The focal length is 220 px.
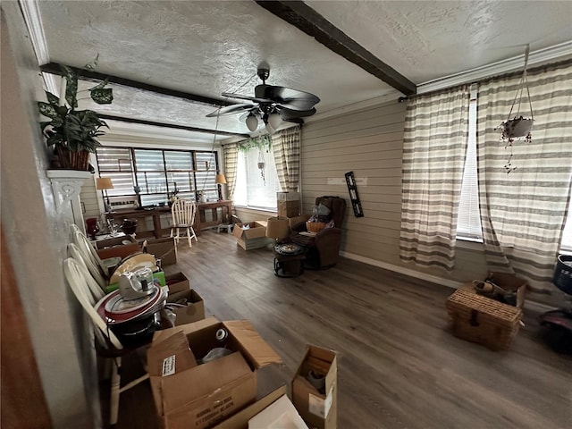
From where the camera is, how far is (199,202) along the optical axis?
6.16 metres

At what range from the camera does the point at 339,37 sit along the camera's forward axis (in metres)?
1.76

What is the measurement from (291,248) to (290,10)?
8.36 ft

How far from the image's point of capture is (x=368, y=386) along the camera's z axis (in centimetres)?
153

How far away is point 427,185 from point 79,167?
3.33 m

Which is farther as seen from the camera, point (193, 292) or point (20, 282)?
point (193, 292)

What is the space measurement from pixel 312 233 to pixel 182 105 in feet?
9.35

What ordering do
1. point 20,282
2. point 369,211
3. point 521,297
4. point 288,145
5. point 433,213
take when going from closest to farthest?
point 20,282
point 521,297
point 433,213
point 369,211
point 288,145

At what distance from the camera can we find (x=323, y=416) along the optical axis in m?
1.03

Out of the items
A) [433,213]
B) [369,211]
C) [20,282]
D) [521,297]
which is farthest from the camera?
[369,211]

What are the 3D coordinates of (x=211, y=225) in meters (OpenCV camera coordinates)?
(-2.12, 0.32, 6.32)

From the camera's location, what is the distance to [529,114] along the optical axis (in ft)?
6.90

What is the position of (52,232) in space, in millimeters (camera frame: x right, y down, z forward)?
(-1063, 83, 1014)

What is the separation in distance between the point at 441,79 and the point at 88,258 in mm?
3957

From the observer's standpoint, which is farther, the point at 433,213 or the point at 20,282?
the point at 433,213

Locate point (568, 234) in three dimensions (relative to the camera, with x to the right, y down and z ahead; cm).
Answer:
(266, 19, 210)

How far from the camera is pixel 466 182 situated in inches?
103

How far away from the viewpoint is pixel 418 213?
2.91 meters

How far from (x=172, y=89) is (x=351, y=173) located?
2.82 metres

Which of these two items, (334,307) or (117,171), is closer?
(334,307)

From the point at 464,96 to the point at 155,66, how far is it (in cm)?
330

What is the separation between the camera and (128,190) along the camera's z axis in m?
5.29

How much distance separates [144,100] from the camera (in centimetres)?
318
